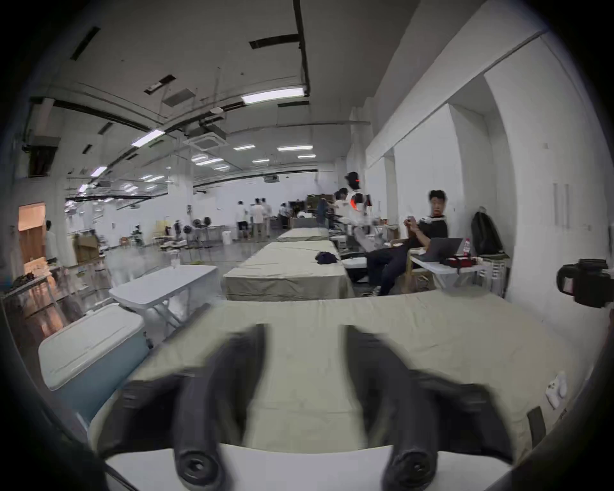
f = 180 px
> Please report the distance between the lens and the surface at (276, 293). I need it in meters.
~1.541 m
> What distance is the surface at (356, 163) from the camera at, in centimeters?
~628.1 cm
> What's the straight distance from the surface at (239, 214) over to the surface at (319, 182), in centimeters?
~348.4 cm
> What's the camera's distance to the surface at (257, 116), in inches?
~221.2 in
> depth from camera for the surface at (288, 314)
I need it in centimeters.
~93.4 cm
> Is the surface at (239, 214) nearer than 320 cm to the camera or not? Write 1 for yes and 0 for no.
0
